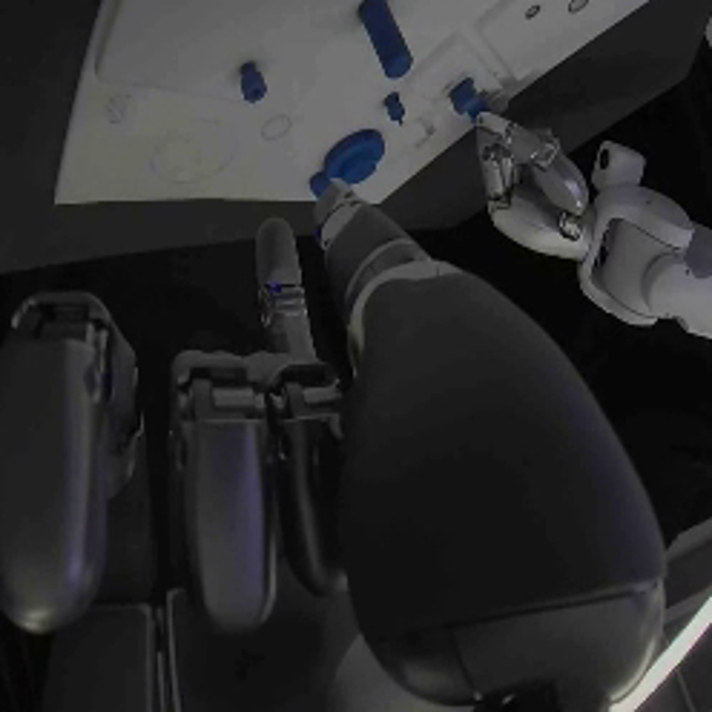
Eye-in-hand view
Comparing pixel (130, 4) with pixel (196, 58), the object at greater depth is pixel (196, 58).
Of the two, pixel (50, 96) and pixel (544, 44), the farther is pixel (544, 44).
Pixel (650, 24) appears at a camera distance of 12 inches.
